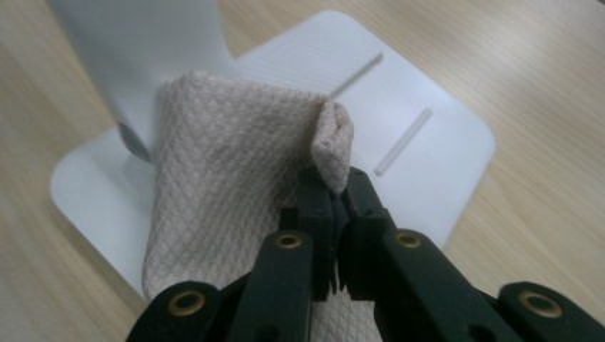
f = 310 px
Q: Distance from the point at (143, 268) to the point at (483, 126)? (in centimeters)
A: 19.3cm
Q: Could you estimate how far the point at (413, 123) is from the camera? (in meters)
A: 0.151m
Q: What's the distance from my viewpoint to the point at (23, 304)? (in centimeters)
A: 9.5cm
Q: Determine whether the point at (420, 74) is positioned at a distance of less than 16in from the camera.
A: Yes
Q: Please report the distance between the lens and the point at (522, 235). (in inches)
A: 6.0in
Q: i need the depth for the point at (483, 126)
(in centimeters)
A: 18.8cm
